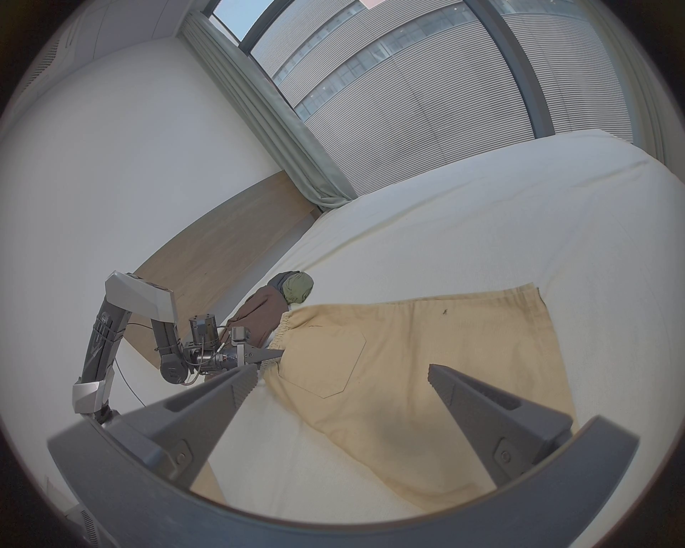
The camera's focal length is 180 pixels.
Question: how far between the spot at (184,240) and the spot at (336,163)
Report lengths in metres. Format: JSON
Answer: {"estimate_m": 1.105}

Question: distance from camera to the spot at (459,174)? Report lengths in metres. Format: JSON
Answer: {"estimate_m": 0.614}

Question: Please compute the straight-line distance between the spot at (194,160) and the spot at (241,223). Report lengths in metres. Format: JSON
Answer: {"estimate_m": 0.525}

Question: Please tell me the depth of the spot at (323,189) as seen from the camera. Report lengths in metres. Format: JSON
Answer: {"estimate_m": 1.256}

Question: Measure the straight-line distance from the spot at (323,189) to the spot at (374,206). Report lengths in metres. Format: JSON
Answer: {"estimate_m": 0.563}

Question: Compare the depth of the spot at (336,163) and the spot at (374,206); which is closer to the camera? Format: JSON
Answer: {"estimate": "spot at (374,206)"}

Question: Okay, the spot at (241,223) versus the spot at (184,240): which one's closer to the camera? Format: JSON
Answer: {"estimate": "spot at (184,240)"}

